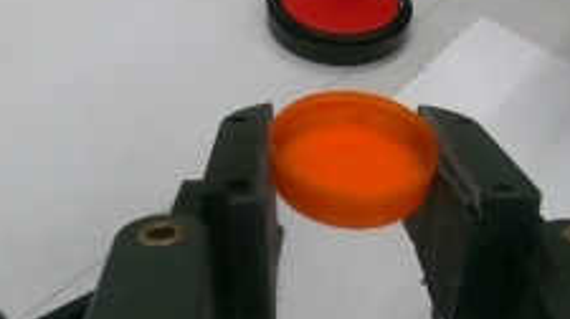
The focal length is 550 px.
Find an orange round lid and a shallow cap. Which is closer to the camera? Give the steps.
Orange round lid: pixel (345, 173), depth ≈ 8.4 cm
Shallow cap: pixel (338, 3), depth ≈ 25.7 cm
Comparison: 8.4 < 25.7
Closer to the camera: orange round lid
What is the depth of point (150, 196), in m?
0.20
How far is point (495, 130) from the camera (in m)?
0.23
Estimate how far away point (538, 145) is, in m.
0.23
